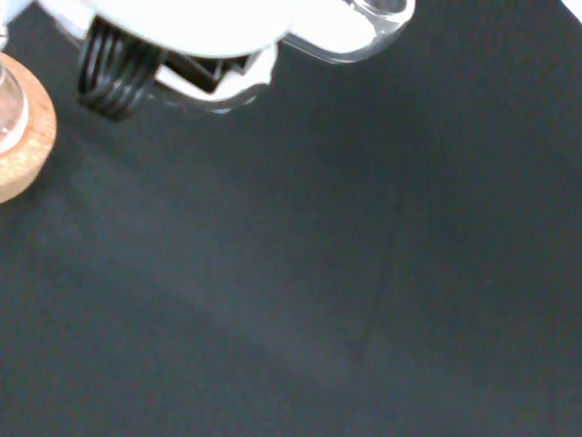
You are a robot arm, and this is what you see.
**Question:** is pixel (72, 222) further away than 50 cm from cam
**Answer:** No

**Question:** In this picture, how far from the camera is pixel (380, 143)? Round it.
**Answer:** 48 cm

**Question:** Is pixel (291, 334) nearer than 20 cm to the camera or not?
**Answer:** No

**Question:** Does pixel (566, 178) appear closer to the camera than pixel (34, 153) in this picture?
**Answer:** No

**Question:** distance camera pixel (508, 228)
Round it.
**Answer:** 55 cm

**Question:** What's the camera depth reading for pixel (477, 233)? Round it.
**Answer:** 52 cm

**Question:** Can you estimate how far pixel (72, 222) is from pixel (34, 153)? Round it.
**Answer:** 4 cm

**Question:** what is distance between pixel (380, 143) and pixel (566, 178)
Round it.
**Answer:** 30 cm

